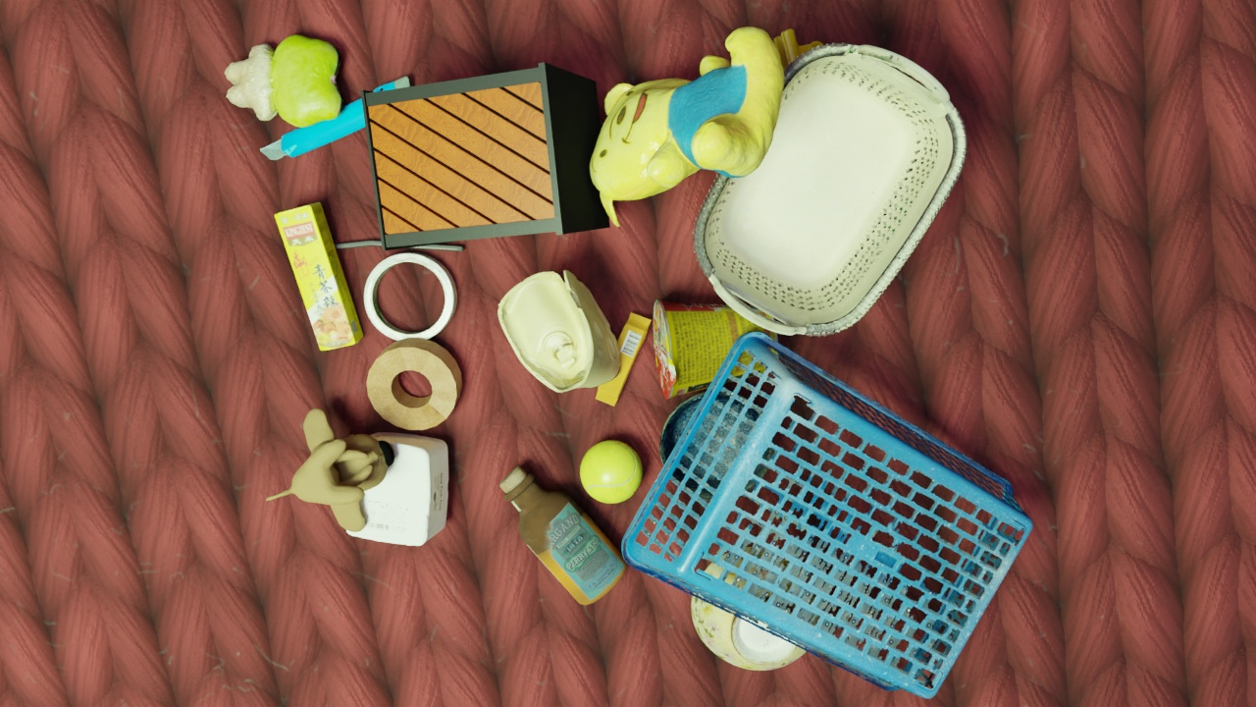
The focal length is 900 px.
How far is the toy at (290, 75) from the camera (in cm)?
89.5
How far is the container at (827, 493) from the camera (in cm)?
86.7
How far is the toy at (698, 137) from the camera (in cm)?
77.6
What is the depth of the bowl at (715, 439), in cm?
92.8
